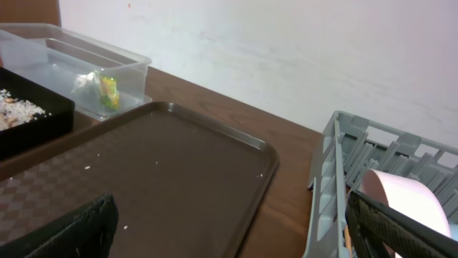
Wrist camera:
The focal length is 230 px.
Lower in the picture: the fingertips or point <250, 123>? the fingertips
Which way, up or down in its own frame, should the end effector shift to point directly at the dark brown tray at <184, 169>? down
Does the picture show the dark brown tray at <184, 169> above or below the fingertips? above
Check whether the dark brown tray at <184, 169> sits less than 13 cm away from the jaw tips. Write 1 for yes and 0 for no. 0
